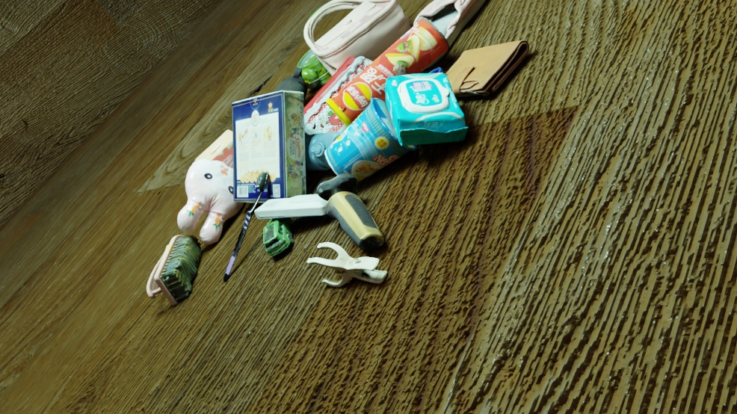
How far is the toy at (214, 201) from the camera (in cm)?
123.7
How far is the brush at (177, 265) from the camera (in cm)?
117.7
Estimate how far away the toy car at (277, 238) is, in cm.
104.8
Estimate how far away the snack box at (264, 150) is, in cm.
117.1
